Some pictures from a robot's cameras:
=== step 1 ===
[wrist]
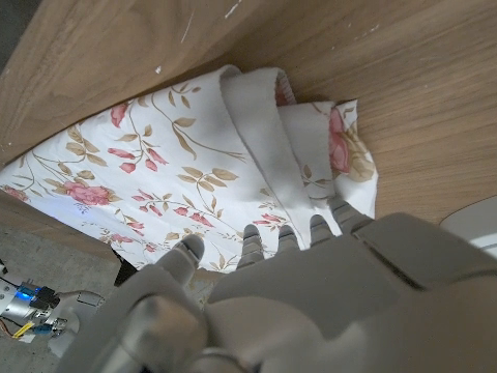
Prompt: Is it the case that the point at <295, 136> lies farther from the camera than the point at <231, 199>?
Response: no

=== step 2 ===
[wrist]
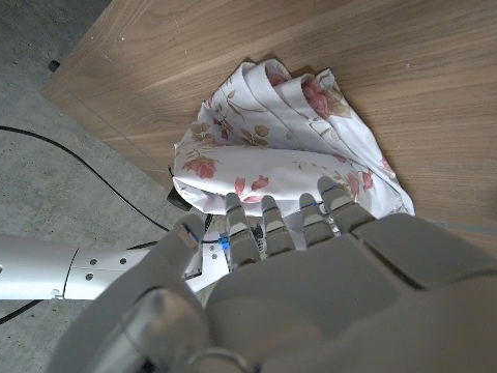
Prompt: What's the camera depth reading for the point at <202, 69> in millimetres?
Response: approx. 356 mm

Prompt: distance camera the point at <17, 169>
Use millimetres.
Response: approx. 834 mm

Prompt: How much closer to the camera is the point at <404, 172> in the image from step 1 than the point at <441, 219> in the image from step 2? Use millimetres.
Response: 158 mm

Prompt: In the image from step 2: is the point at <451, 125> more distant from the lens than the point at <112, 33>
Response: no

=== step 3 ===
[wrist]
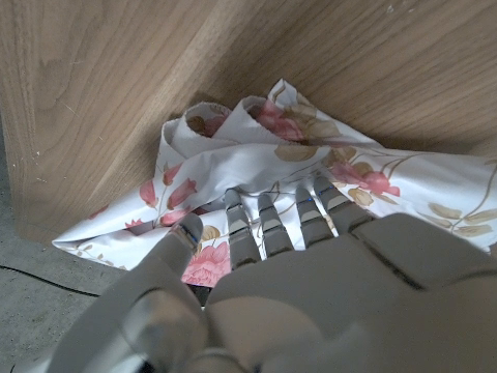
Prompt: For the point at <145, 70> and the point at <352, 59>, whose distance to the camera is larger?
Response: the point at <145, 70>

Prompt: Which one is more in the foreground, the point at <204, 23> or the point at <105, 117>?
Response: the point at <204, 23>

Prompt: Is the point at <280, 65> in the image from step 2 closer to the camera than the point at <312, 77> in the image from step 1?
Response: no

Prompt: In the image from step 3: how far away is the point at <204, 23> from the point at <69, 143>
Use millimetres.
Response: approx. 241 mm

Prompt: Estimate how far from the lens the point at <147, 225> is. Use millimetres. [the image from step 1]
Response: approx. 408 mm

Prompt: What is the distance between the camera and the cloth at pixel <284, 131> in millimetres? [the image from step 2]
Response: approx. 318 mm

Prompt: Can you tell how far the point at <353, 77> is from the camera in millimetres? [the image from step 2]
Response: approx. 258 mm

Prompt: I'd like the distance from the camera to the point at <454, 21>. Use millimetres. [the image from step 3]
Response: approx. 129 mm

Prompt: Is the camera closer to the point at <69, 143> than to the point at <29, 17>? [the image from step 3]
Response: no

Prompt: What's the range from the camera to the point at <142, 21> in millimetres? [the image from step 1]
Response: approx. 150 mm

